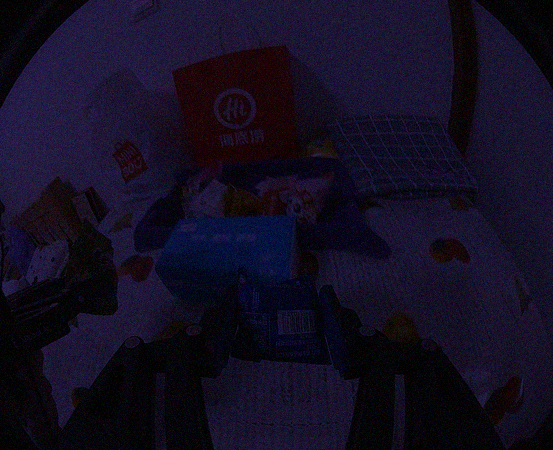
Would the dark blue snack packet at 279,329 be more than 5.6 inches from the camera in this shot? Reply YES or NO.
NO.

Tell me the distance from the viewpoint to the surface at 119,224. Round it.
Roughly 15 inches.

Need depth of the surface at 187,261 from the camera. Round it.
Roughly 8 inches.

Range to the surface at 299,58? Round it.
Roughly 14 inches.

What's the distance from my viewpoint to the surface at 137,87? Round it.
Roughly 11 inches.

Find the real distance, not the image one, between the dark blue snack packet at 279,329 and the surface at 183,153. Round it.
Roughly 18 inches.

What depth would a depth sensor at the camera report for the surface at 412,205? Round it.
Roughly 13 inches.

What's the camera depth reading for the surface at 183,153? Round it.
Roughly 17 inches.

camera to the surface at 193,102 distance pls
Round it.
Roughly 13 inches.

